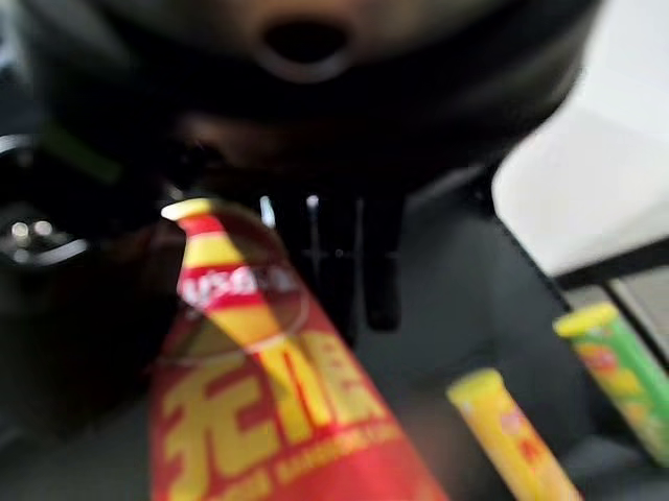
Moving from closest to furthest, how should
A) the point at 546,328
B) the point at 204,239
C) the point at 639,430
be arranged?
1. the point at 204,239
2. the point at 639,430
3. the point at 546,328

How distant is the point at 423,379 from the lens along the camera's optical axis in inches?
20.24

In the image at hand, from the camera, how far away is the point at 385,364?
52.5cm

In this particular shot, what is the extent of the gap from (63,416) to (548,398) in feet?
1.985

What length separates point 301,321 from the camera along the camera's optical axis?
7.3 centimetres

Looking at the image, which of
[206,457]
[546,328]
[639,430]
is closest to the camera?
[206,457]

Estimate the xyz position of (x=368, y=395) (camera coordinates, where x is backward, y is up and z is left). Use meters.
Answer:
(-0.066, -0.028, -0.007)

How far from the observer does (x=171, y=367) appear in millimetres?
67

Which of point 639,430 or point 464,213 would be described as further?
point 464,213

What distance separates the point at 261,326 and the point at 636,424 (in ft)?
1.619

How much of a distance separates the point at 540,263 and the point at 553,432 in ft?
0.958

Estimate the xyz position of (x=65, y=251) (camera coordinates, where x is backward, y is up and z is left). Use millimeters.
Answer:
(-50, 2, 43)

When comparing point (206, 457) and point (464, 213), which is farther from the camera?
point (464, 213)

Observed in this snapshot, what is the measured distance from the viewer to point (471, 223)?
570 mm

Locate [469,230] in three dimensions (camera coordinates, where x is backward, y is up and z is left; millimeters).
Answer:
(-567, 55, -245)

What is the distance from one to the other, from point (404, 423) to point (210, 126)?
0.545 meters

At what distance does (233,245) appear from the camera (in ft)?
0.281

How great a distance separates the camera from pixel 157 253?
0.204ft

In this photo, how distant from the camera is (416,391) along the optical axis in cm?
51.0

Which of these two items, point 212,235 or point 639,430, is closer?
point 212,235

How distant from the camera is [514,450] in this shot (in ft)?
1.122

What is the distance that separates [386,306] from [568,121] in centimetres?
79.3

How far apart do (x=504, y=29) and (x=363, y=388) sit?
0.066 meters
